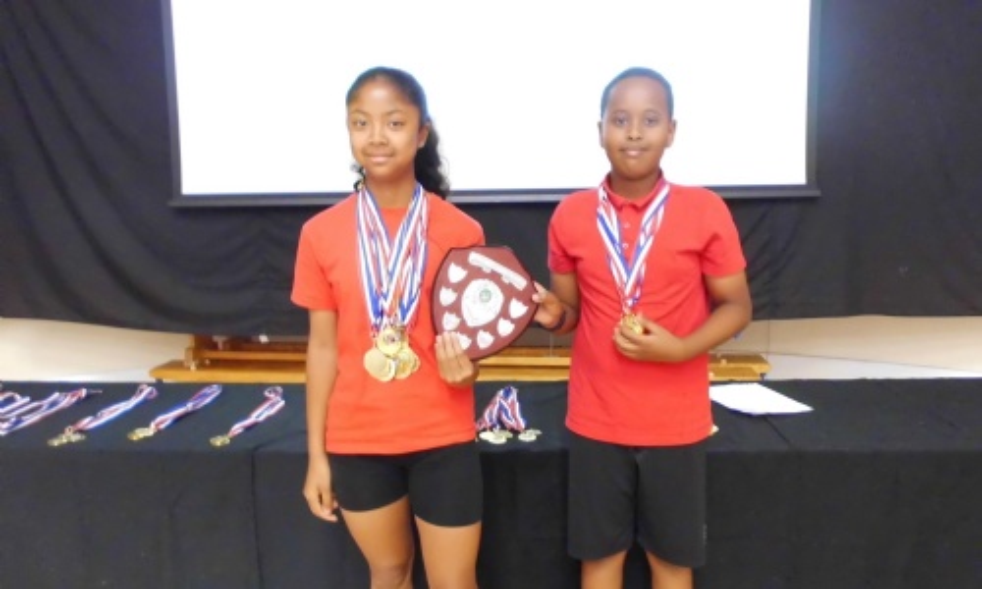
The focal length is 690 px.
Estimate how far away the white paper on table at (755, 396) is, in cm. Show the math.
Edge pixels: (709, 387), (812, 410)
True span ≈ 33.1 cm
Apparent span = √((812 − 709)² + (410 − 387)²) = 106 px
Depth = focal length × true span ÷ apparent span = 690 × 33.1 ÷ 106 = 215.5 cm
